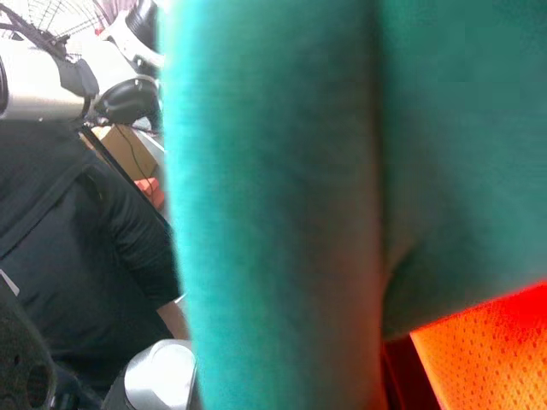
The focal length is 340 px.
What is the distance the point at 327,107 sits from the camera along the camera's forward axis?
0.053m

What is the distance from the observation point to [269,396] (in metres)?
0.056

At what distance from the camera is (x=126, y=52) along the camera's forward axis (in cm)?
34.1

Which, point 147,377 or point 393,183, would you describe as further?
point 147,377

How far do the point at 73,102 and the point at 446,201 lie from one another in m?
0.362

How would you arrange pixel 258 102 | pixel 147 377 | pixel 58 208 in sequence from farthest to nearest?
pixel 58 208 > pixel 147 377 > pixel 258 102

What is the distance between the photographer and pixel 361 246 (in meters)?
0.058

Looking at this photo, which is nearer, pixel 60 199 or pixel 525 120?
pixel 525 120

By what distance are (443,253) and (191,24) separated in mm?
62

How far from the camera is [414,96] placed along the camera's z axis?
57mm

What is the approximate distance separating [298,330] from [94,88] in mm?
365

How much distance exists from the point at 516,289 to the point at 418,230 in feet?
0.079

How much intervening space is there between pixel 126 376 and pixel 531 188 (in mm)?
449

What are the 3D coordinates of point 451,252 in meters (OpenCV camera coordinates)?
(0.036, 0.009, 0.065)

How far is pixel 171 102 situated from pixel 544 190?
6.9cm

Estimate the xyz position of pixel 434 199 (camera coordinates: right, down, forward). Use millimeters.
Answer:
(31, -1, 62)

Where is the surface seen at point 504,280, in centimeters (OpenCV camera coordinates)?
(4.7, 1.5, 6.6)

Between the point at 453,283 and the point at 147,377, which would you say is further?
the point at 147,377

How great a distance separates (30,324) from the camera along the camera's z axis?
247mm

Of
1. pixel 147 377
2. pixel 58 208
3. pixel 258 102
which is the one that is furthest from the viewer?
pixel 58 208

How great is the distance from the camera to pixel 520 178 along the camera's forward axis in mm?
60

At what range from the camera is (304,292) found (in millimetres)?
55

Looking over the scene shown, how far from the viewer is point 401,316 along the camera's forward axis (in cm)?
6.9
